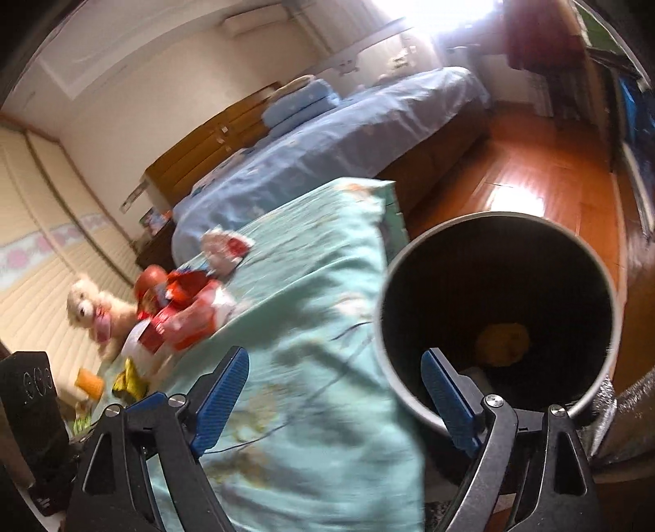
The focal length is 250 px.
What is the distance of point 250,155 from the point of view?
179.2 centimetres

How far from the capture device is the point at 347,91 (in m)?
1.829

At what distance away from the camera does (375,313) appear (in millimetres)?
193

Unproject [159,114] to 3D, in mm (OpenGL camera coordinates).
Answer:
(-1780, 1711, -1689)

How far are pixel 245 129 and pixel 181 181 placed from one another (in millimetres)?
866

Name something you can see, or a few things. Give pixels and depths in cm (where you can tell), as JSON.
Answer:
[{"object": "white plush dog", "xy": [98, 315]}, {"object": "round bin", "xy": [495, 319], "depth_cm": 25.2}, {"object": "wooden floor", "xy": [532, 184], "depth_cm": 79.3}]

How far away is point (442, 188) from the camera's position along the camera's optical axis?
1.056m

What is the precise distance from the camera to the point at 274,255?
0.309 meters

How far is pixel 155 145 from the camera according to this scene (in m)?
1.798

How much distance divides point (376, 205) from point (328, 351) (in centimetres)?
26.8

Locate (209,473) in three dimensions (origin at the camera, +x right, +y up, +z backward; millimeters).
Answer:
(-94, -147, -133)

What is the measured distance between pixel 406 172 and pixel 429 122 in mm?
274

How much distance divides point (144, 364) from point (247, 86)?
301.0cm

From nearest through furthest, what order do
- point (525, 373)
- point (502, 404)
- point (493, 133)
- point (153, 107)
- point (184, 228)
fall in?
point (502, 404)
point (525, 373)
point (184, 228)
point (493, 133)
point (153, 107)

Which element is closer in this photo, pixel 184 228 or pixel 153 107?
pixel 184 228

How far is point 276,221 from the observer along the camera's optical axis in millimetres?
387

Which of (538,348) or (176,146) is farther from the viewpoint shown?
(176,146)

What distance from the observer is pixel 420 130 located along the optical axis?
820 millimetres
